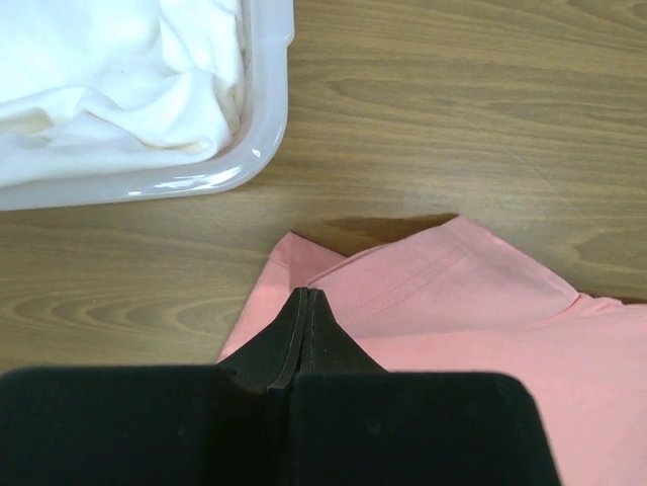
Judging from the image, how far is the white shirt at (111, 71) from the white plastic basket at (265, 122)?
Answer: 136 millimetres.
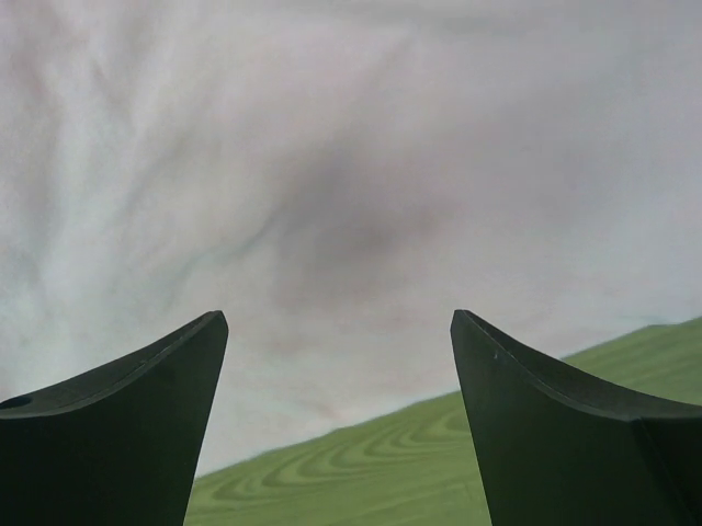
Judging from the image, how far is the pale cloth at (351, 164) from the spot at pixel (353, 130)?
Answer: 14 millimetres.
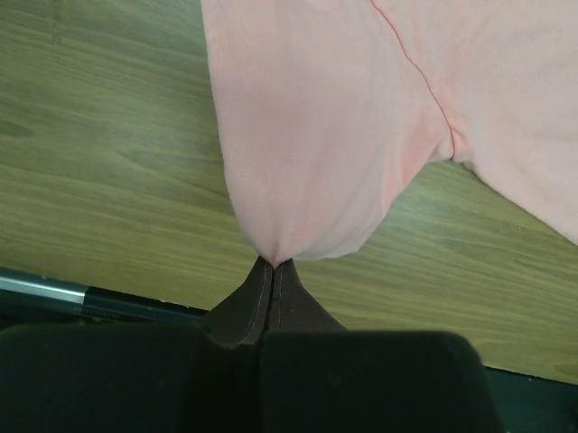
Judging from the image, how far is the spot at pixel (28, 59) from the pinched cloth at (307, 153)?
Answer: 170 millimetres.
